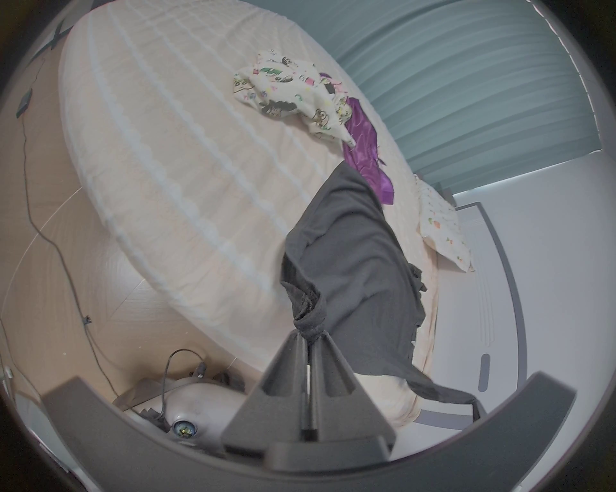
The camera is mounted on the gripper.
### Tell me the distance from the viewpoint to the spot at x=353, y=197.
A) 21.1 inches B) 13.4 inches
B) 13.4 inches

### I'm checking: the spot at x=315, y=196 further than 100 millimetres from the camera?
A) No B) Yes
B) Yes

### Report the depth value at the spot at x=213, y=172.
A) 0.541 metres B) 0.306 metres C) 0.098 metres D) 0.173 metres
D) 0.173 metres

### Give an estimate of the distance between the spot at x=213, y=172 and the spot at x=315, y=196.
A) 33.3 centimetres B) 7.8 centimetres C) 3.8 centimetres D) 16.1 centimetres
D) 16.1 centimetres

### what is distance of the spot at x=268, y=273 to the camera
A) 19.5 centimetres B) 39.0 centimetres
A) 19.5 centimetres

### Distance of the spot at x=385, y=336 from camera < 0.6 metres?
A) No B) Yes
B) Yes

